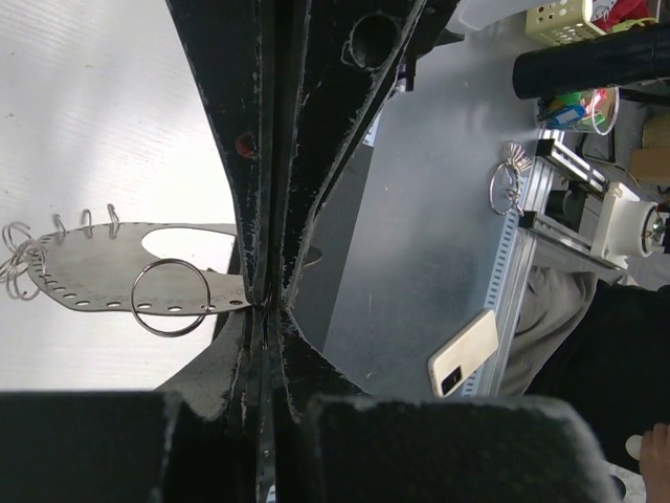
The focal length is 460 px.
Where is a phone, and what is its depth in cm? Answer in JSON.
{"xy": [464, 353], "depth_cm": 70.8}
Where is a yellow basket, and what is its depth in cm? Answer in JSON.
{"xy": [560, 25], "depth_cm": 65.1}
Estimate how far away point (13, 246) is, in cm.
35.1
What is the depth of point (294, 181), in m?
0.100
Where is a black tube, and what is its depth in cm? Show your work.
Pixel: (649, 52)
Endpoints: (606, 34), (615, 85)
Size in the image = √((615 - 606)² + (85 - 34)²) = 52 px
Physical size ≈ 6.8 cm
Depth = focal length × physical size / size in the image = 460 × 6.8 / 52 = 60.2 cm
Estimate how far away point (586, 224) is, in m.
0.894
